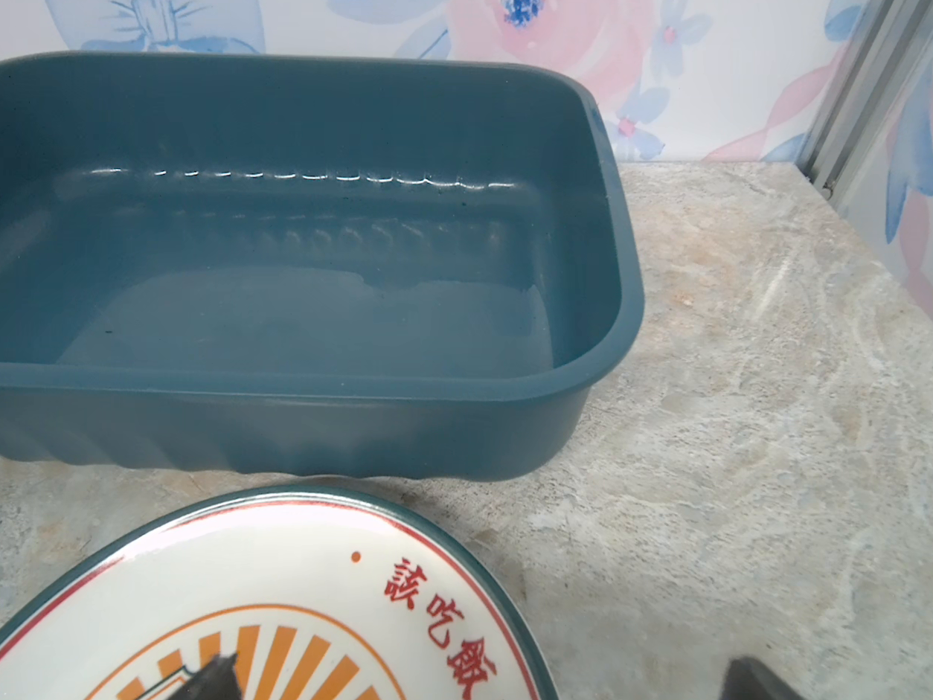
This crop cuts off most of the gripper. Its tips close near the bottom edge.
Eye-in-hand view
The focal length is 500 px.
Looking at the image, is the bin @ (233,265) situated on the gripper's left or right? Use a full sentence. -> The side of the gripper that the bin @ (233,265) is on is the left.
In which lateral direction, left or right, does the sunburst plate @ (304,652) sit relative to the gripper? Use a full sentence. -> The lateral correction needed for the sunburst plate @ (304,652) is to the left.
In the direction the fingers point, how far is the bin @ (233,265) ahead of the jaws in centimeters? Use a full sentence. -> Counting only the direction the gripper points, the bin @ (233,265) is ahead of the jaw tips by 22.2 centimeters.
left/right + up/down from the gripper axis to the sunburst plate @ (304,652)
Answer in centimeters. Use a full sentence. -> The sideways and vertical offset from the gripper's axis to the sunburst plate @ (304,652) is 5.4 centimeters left and 5.3 centimeters down.
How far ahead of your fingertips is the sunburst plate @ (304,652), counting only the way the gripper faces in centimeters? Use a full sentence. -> Depth-wise, along the approach, the sunburst plate @ (304,652) lies in front of the fingers by 5.0 centimeters.
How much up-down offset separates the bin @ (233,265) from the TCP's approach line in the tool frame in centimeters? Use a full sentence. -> In the gripper frame, the bin @ (233,265)'s up/down displacement from the approach line is 2.5 centimeters up.
